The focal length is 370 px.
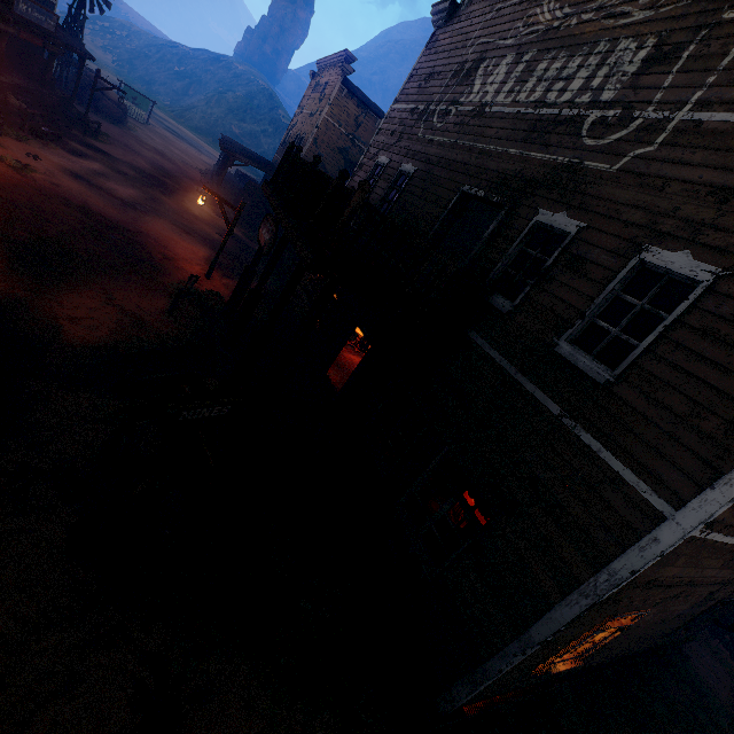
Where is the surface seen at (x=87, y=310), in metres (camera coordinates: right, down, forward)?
(-6.92, -1.41, 9.09)

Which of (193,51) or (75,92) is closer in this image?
(75,92)

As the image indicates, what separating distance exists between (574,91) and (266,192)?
659cm

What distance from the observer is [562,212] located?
5941mm

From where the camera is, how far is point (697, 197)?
4.51 m

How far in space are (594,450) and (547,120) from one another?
6.15 m

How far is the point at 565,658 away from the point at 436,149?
1116cm

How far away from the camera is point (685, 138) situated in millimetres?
4840

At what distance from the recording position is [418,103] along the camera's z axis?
1147 cm

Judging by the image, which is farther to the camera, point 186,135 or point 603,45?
point 186,135

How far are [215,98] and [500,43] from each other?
73887 mm

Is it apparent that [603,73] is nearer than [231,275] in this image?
Yes

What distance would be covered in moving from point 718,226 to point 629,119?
2515 millimetres

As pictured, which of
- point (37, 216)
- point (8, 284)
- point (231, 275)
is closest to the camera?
point (8, 284)

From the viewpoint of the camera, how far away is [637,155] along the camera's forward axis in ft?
17.3

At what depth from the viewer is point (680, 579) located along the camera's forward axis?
17.0 feet

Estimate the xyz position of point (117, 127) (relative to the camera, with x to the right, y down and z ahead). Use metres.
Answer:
(-19.26, -18.47, 28.34)

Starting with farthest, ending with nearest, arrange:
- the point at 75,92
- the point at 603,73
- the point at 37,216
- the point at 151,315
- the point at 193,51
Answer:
the point at 193,51 > the point at 75,92 > the point at 37,216 > the point at 151,315 > the point at 603,73

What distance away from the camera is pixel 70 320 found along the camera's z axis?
8461mm

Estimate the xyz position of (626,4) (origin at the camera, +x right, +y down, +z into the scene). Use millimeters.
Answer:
(4479, -6259, 6328)

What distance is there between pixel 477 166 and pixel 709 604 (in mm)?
10882

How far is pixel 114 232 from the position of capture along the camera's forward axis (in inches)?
531

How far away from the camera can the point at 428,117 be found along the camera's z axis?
34.9 feet
